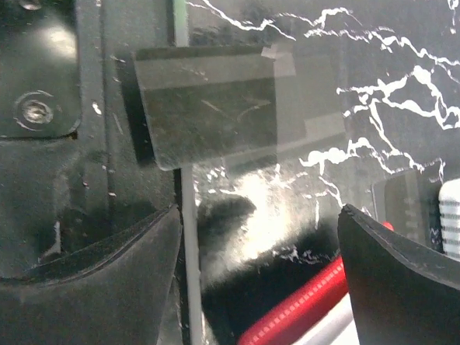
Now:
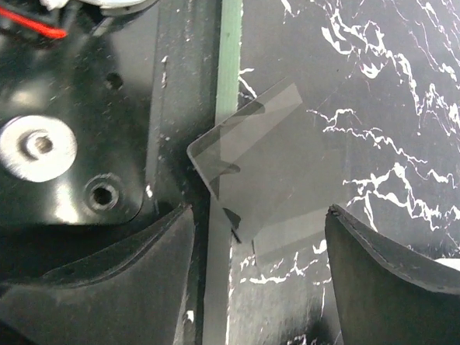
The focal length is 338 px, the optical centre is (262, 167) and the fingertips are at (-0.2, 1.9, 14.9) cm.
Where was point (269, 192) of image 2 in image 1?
[232, 107]
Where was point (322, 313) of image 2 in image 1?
[317, 226]
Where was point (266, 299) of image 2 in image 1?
[242, 210]
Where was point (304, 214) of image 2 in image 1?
[284, 126]
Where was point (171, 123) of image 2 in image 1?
[124, 46]
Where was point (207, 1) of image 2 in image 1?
out of view
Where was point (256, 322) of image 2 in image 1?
[231, 232]
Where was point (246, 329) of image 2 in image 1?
[221, 237]
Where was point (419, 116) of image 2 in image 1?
[453, 10]
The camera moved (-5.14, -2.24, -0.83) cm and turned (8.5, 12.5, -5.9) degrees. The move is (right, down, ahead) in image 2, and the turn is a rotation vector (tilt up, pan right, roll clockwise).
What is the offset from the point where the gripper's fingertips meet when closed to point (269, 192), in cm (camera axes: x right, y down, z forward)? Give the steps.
Same point in image 1: (232, 107)
Lens distortion: small
With the camera's turn undone = (232, 107) rotated by (-8.5, -12.5, 5.9) degrees = (160, 150)
Disparity in x = 160 − 269 = -109 px
Pixels from centre = 160 − 262 = -102 px
Depth = (focal length × move right − pixels from centre × move ahead) / disparity = (338 × (-5.14) − (-102) × (-0.83)) / (-109) = (-1737.32 − 84.66) / (-109) = -1821.98 / (-109) = 16.7 cm
Right of the camera = (x − centre x) × depth / focal length = (269 − 262) × 16.7 / 338 = 0.3 cm
Down from the camera = (y − centre y) × depth / focal length = (192 − 167) × 16.7 / 338 = 1.2 cm
From the fingertips = (right, down, depth) − fingertips = (0.3, 1.2, 16.7) − (-0.2, 1.9, 14.9) = (0.5, -0.7, 1.8) cm
Between the fingers? no
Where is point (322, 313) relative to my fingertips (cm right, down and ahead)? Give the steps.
Same point in image 1: (317, 226)
Lens distortion: small
With the camera's turn undone = (317, 226) rotated by (-8.5, -12.5, 5.9) degrees = (234, 280)
Disparity in x = 234 − 322 = -88 px
Pixels from centre = 234 − 262 = -28 px
Depth = (focal length × move right − pixels from centre × move ahead) / disparity = (338 × (-5.14) − (-28) × (-0.83)) / (-88) = (-1737.32 − 23.24) / (-88) = -1760.56 / (-88) = 20.0 cm
Right of the camera = (x − centre x) × depth / focal length = (322 − 262) × 20.0 / 338 = 3.6 cm
Down from the camera = (y − centre y) × depth / focal length = (313 − 167) × 20.0 / 338 = 8.6 cm
From the fingertips = (right, down, depth) − fingertips = (3.6, 8.6, 20.0) − (-0.2, 1.9, 14.9) = (3.8, 6.7, 5.1) cm
Between the fingers? no
